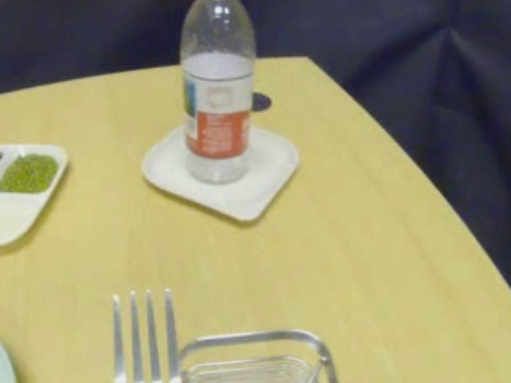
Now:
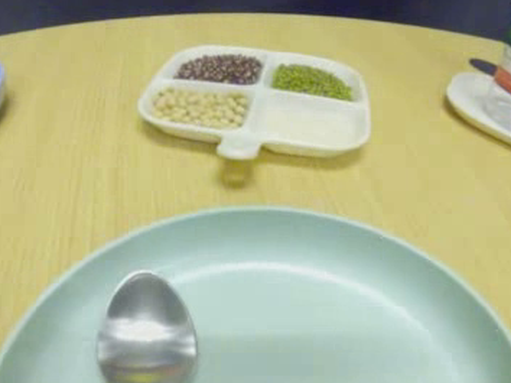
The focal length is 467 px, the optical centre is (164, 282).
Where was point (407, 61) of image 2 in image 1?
[160, 115]
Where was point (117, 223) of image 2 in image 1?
out of view
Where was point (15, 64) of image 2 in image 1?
out of view
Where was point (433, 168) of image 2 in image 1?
[90, 239]
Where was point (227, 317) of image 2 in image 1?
out of view
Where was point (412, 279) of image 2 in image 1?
out of view
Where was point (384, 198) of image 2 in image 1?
[30, 274]
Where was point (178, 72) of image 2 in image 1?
out of view
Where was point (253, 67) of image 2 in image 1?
out of view
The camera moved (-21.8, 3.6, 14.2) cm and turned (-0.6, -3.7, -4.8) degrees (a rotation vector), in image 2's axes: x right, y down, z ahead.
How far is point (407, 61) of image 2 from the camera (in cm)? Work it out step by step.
In image 1: (160, 115)
Lens distortion: too large to triangulate
Depth ≈ 39.7 cm
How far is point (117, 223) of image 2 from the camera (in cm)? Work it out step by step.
In image 1: out of view, so can't triangulate
Depth ≈ 24.6 cm
